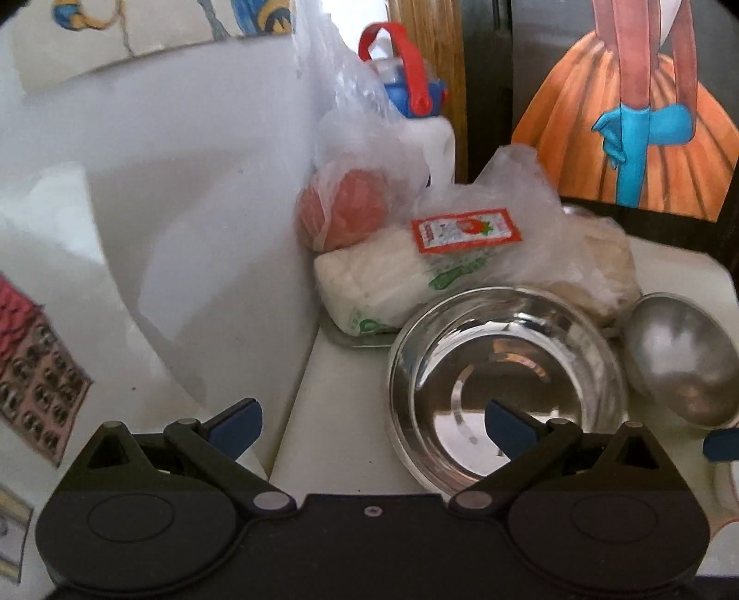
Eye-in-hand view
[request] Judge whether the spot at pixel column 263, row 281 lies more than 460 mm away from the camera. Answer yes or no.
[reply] No.
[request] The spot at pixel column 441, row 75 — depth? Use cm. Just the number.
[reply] 28.9
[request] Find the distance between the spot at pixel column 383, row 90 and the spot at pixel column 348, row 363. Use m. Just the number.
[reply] 0.222
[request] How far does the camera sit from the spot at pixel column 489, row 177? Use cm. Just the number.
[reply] 27.8
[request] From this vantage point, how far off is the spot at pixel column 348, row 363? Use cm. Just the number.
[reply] 26.8
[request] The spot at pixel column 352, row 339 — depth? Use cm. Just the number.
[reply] 27.8
